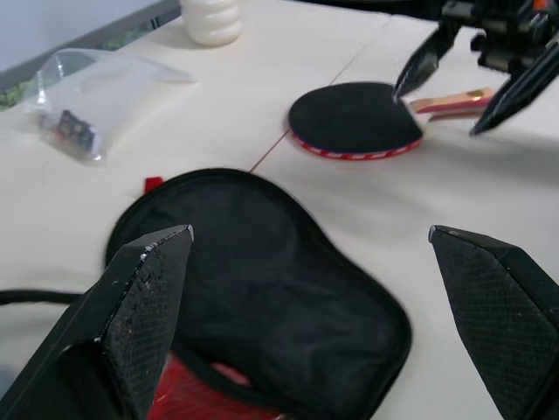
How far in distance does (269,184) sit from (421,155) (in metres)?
0.172

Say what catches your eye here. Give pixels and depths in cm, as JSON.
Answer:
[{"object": "table tennis paddle", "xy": [355, 117], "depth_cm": 41.2}]

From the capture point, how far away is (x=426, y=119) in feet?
1.358

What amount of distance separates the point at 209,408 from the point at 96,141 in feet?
1.070

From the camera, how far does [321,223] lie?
0.319 metres

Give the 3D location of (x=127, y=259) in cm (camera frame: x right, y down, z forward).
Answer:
(-3.2, 1.0, 7.2)

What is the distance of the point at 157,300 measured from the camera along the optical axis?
7.6 centimetres

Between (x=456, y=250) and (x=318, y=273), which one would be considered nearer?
(x=456, y=250)

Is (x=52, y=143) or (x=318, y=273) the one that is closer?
(x=318, y=273)

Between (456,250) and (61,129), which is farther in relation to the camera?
(61,129)

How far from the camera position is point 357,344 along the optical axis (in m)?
0.244

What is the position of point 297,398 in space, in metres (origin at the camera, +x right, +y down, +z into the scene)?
(0.012, 0.120, 0.223)

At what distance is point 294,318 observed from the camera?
258mm

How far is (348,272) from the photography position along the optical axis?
0.906 ft

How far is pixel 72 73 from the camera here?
0.461 m

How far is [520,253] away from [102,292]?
3.33 inches

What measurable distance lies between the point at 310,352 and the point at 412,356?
0.234 ft

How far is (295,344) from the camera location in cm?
24.6
